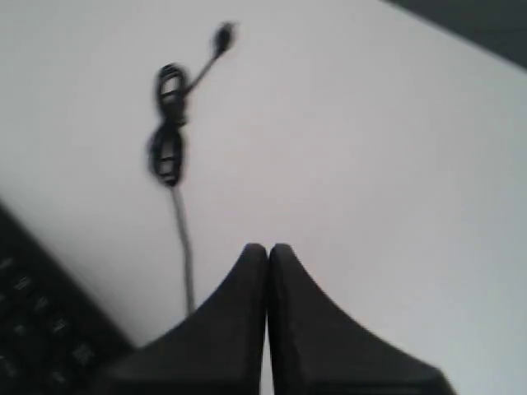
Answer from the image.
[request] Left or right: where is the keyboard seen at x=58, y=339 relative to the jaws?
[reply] left
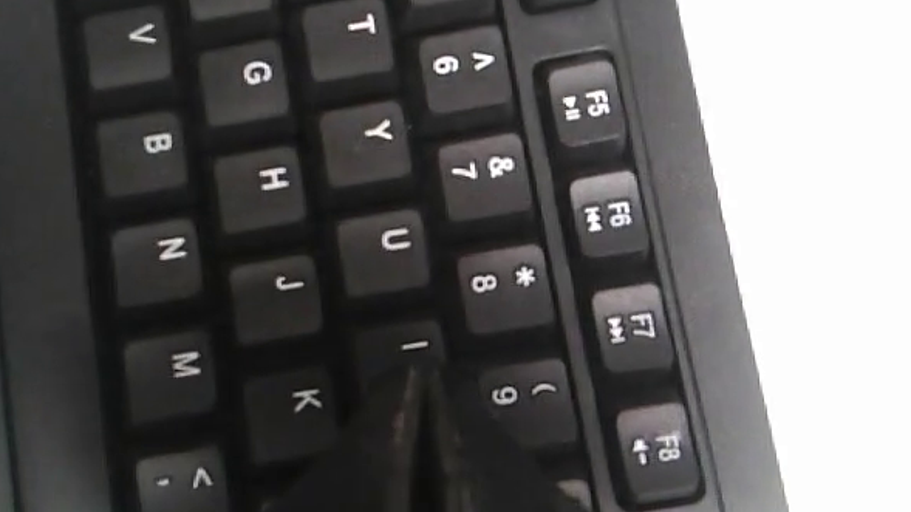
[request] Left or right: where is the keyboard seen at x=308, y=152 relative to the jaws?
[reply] left
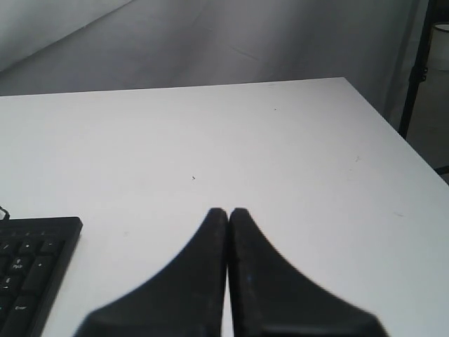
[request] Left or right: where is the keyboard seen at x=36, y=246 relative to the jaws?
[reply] left
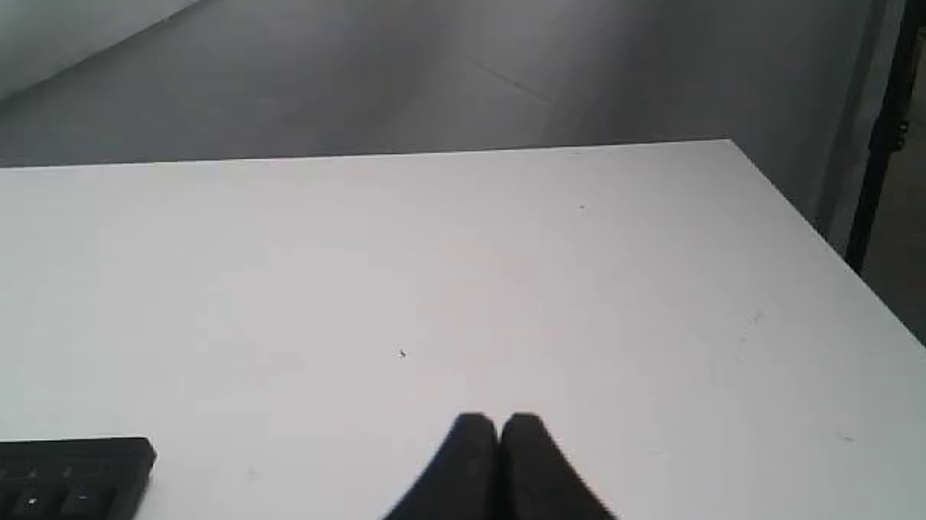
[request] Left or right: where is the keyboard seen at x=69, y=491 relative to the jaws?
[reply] left
